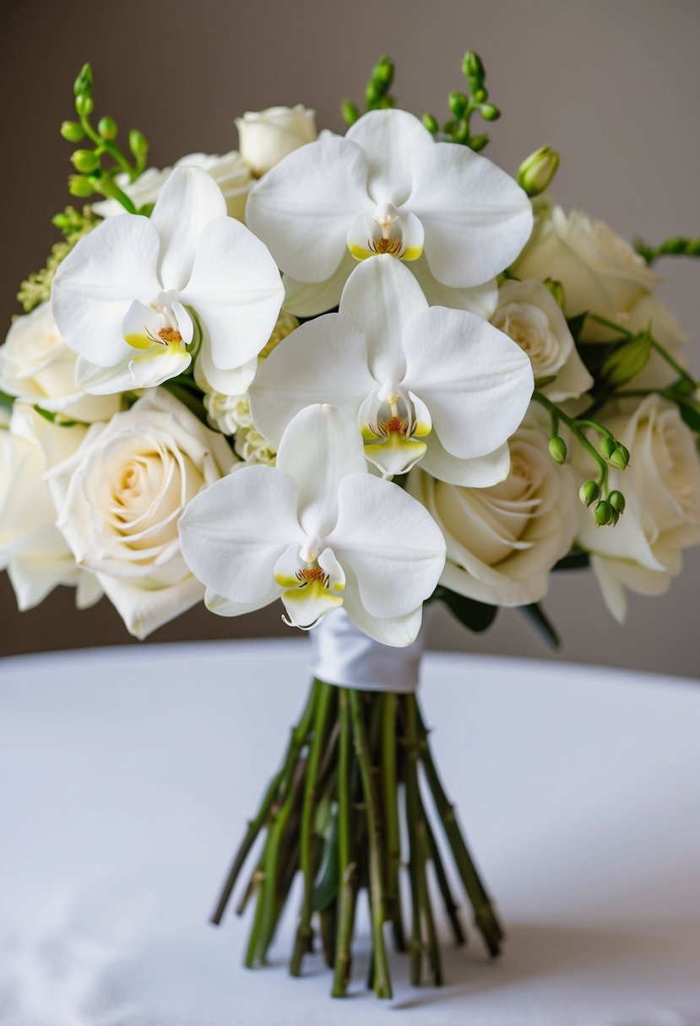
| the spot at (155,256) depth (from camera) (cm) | 51.6 |
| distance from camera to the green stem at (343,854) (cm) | 61.8 |
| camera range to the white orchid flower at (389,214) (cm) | 50.9 |
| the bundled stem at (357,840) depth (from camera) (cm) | 63.7 |
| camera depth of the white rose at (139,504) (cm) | 56.5 |
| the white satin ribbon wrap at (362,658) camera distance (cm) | 62.0 |
